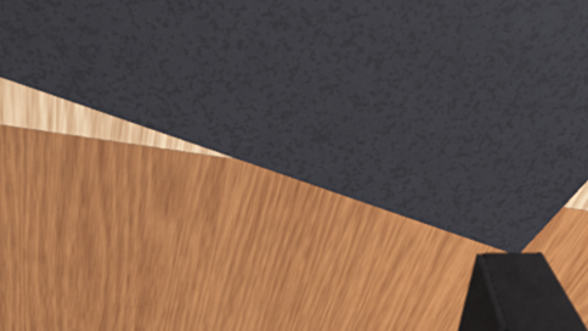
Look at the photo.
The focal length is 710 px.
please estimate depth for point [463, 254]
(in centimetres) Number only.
143.9
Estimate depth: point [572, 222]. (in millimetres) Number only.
1404
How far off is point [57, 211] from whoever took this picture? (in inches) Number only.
51.1
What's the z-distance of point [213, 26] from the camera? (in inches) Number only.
12.4
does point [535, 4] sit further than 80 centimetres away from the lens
no
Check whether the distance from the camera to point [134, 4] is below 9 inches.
no
